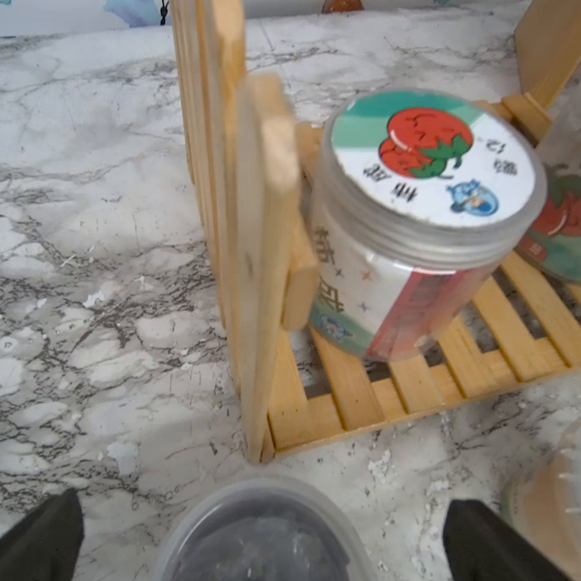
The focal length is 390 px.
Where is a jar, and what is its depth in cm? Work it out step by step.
Position in the image: (429, 181)
Edge pixels: (319, 163), (485, 279)
Size in pixels = √((485 - 319)² + (279 - 163)²) = 203 px
True size ≈ 7.2 cm
Depth = focal length × true size / size in pixels = 390 × 7.2 / 203 = 13.8 cm
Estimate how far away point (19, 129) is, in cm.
30.8
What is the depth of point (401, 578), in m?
0.17
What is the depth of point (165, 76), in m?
0.35
